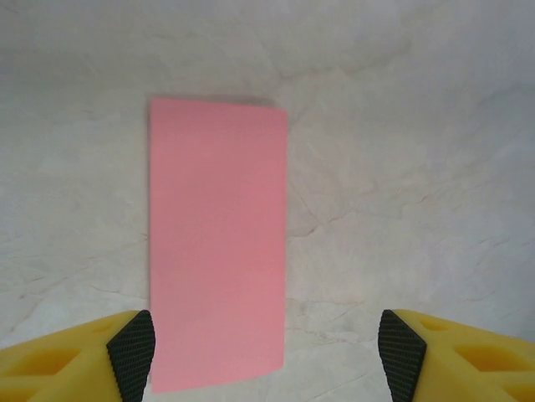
Looking at the image, how far left or right of the fingertips is the paper at (x=217, y=243)?
[a] left by 0.033 m
[b] right by 0.033 m
Answer:
a
How much farther forward along the gripper's pointing direction is the paper at (x=217, y=243) than the fingertips?
[a] 0.067 m
[b] 0.130 m
Answer:
b
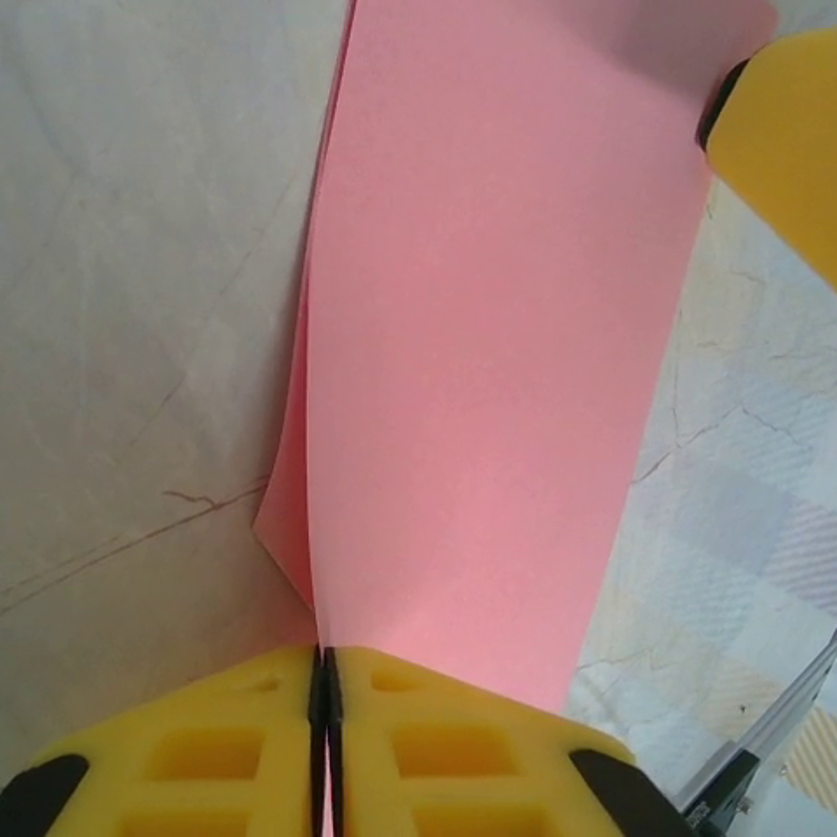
Looking at the image, how far left or right of the fingertips is the sheet at (x=506, y=347)?
[a] right by 0.028 m
[b] left by 0.028 m
Answer:
a
How much farther forward along the gripper's pointing direction is the sheet at (x=506, y=347) than the fingertips?
[a] 0.033 m
[b] 0.069 m
[c] 0.146 m
Answer:
a
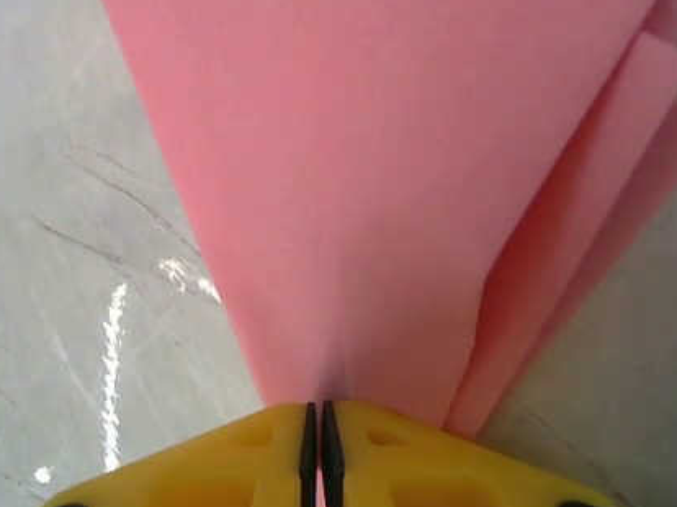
Looking at the image, how far left or right of the fingertips is the paper at (x=368, y=44)?
Answer:
Right by 0.005 m
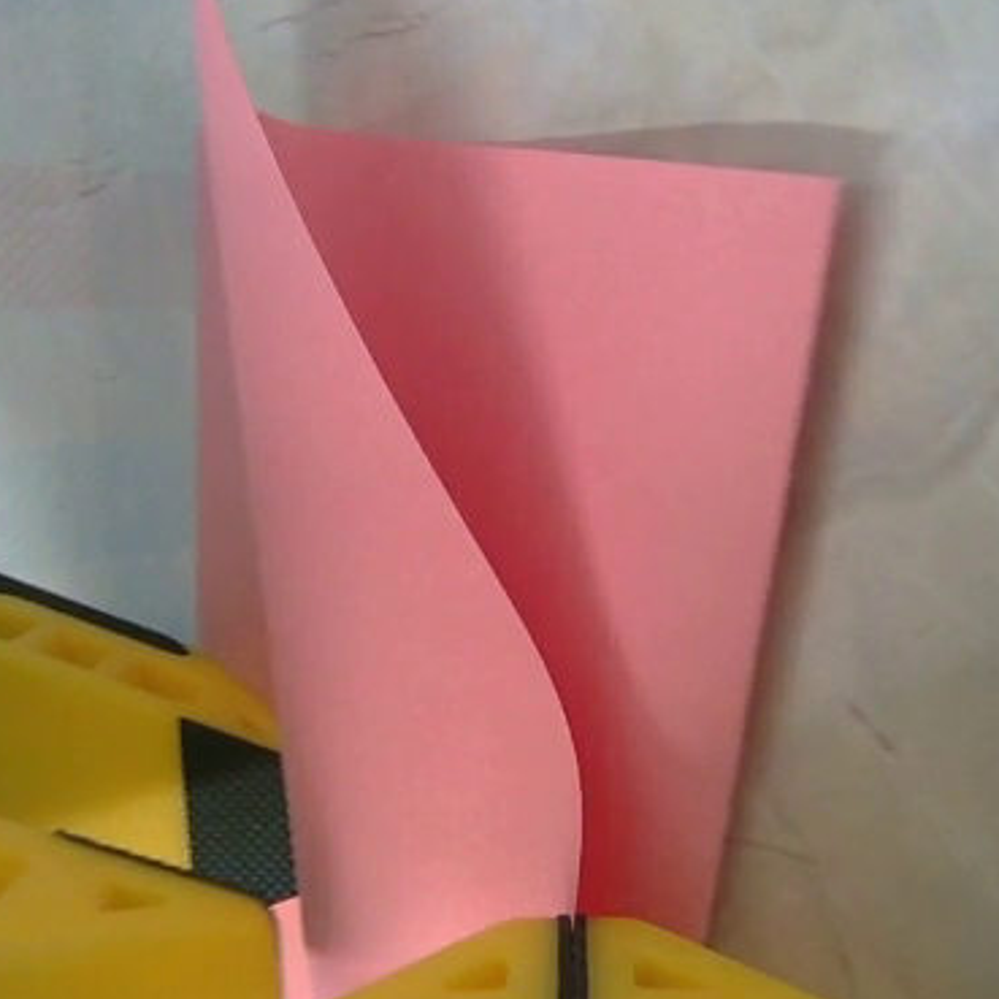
Looking at the image, how far left or right of the fingertips is the paper at (x=694, y=412)?
Answer:
Right by 0.009 m
